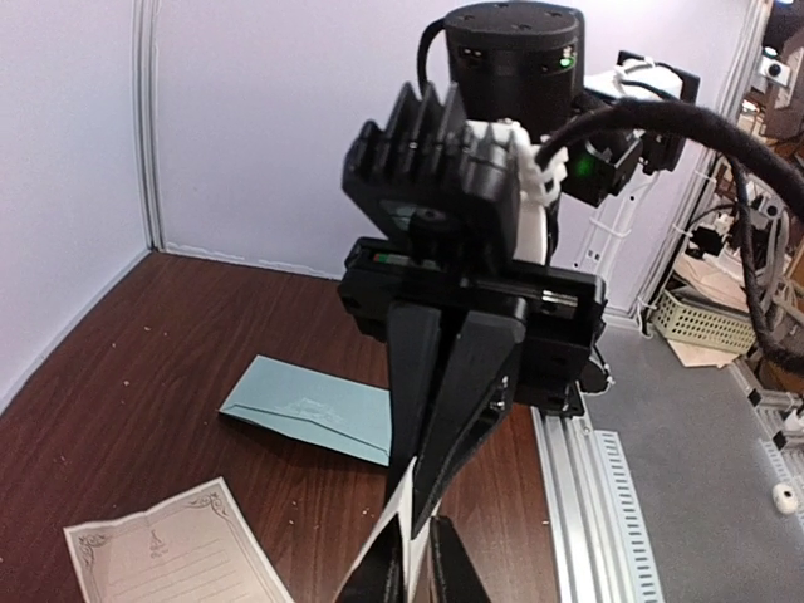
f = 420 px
Looking through the wrist camera, the vertical separation between the gripper's forward line and the paper near [191, 549] is 249 millimeters down.
The along-axis distance from the fingertips to the paper near [191, 549] works out to 136 millimeters.
Counting only the direction the gripper points, the teal envelope near [342, 415] is ahead of the jaw tips by 338 millimeters.
Relative to the gripper, the paper near [191, 549] is on the left.
